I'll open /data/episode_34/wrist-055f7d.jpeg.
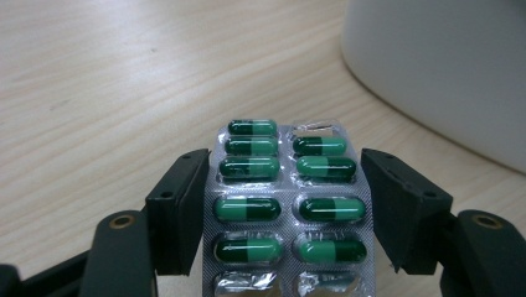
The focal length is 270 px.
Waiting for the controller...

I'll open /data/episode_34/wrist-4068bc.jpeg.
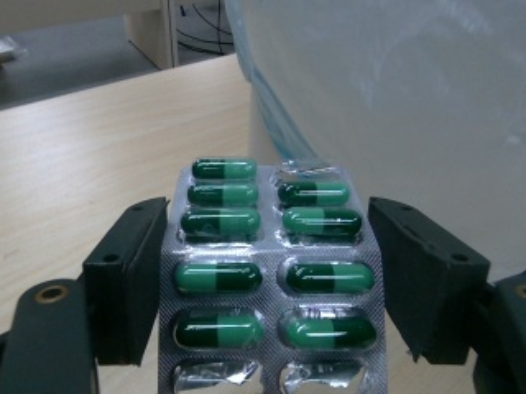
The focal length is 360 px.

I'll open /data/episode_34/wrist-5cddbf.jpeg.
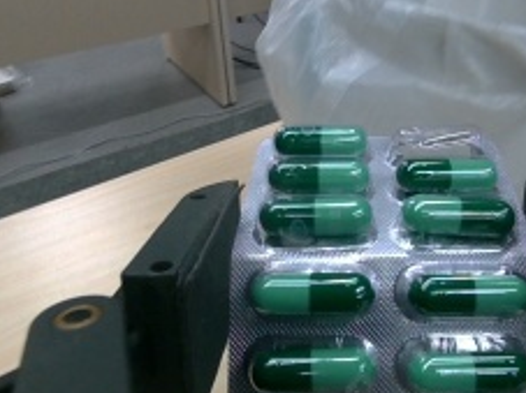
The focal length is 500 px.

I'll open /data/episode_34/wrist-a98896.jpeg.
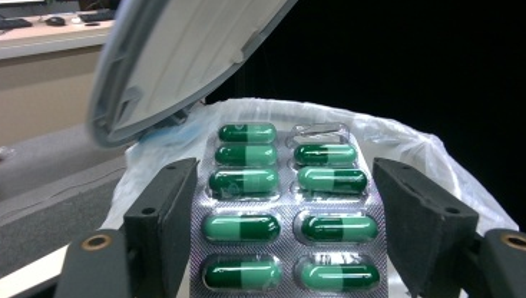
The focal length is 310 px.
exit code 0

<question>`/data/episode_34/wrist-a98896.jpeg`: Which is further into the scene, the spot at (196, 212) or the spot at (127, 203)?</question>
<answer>The spot at (127, 203) is more distant.</answer>
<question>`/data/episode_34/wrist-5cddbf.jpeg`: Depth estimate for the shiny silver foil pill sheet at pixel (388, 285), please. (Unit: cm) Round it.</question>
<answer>8 cm.</answer>
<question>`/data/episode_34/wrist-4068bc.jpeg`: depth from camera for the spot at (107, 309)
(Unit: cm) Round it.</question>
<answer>Looks like 7 cm.</answer>
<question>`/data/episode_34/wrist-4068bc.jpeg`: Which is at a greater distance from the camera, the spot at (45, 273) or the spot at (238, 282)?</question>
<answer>That's the spot at (45, 273).</answer>
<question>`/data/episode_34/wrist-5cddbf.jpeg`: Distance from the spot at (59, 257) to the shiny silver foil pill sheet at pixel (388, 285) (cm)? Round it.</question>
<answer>That's roughly 39 cm.</answer>
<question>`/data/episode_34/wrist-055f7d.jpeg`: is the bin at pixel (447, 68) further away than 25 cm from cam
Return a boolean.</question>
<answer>False</answer>
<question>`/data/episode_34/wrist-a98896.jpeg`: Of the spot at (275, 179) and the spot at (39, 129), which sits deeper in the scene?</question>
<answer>The spot at (39, 129) is further away.</answer>
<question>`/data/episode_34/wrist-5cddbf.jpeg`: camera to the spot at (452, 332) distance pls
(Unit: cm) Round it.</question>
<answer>It's about 8 cm away.</answer>
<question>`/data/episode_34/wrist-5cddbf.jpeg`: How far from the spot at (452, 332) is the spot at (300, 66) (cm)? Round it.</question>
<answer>I'd say 13 cm.</answer>
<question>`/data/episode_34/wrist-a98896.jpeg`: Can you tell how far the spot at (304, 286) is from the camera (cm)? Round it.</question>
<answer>Roughly 8 cm from the viewpoint.</answer>
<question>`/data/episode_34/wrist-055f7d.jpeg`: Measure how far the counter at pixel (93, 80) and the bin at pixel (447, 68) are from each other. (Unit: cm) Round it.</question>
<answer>It comes to 20 cm.</answer>
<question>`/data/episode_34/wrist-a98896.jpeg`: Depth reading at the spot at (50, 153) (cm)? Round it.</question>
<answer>Depth: 177 cm.</answer>
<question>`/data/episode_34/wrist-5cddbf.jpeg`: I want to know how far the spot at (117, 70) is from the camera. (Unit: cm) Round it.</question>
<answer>Roughly 209 cm from the viewpoint.</answer>
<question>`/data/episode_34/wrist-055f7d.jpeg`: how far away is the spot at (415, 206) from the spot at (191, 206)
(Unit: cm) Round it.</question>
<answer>Roughly 6 cm in a straight line.</answer>
